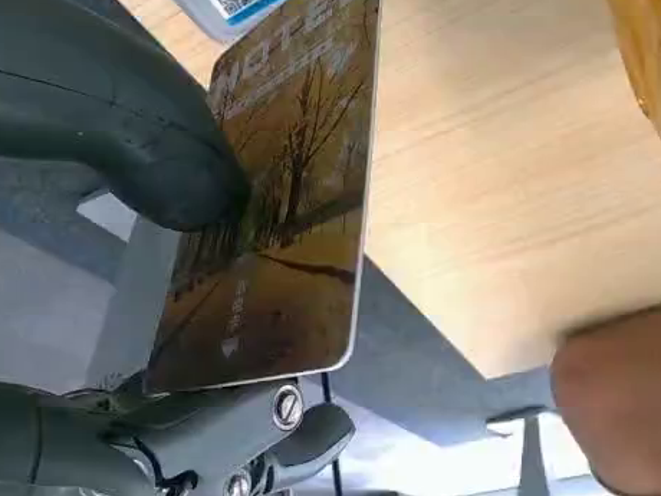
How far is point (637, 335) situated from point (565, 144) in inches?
9.06

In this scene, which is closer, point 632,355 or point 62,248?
point 632,355

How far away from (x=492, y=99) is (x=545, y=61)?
0.081ft

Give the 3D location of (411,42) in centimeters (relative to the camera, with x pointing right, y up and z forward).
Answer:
(3.0, 7.8, 24.8)

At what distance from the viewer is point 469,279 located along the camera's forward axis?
0.42 meters

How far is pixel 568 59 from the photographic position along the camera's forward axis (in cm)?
27.0

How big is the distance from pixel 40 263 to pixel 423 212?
62.59 inches

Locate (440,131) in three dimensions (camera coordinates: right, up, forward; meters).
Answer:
(0.048, 0.052, 0.295)

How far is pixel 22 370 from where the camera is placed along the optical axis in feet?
7.47

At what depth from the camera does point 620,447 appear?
18.70 inches

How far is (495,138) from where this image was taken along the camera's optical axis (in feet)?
1.00

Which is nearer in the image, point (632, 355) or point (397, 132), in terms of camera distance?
point (397, 132)

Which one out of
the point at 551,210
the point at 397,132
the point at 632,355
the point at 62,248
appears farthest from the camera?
the point at 62,248

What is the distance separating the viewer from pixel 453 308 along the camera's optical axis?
45.0 centimetres

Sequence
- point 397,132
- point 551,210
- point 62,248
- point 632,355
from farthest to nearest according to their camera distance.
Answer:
1. point 62,248
2. point 632,355
3. point 551,210
4. point 397,132

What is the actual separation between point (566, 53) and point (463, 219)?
0.11m

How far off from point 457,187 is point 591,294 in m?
0.19

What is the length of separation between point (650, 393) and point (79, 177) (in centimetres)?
128.0

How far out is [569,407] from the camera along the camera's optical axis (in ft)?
1.62

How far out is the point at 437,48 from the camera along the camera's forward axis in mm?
253

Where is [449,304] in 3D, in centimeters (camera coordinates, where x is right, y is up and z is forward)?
(7.9, -3.9, 44.6)

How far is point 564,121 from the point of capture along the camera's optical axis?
30.3cm
